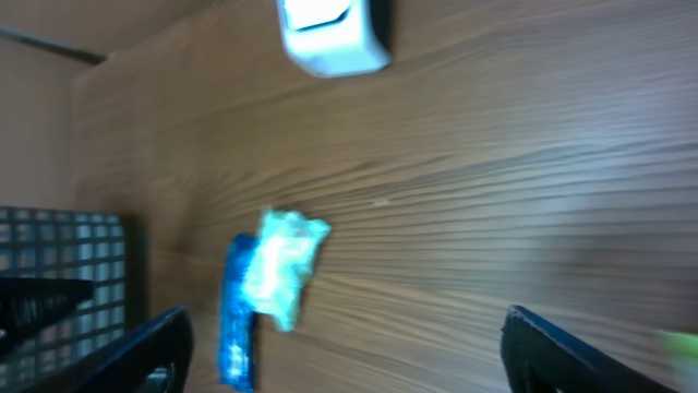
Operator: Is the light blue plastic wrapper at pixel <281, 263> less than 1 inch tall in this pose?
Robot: No.
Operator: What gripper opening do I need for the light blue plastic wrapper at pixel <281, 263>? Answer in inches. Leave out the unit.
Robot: 2.7
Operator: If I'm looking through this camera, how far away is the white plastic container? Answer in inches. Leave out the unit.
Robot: 12.5
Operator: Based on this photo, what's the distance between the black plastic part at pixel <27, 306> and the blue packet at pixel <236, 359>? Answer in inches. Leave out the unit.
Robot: 8.9
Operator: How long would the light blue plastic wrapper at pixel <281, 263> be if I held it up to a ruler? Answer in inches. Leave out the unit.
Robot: 4.8
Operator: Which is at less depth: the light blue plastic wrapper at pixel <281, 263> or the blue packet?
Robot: light blue plastic wrapper
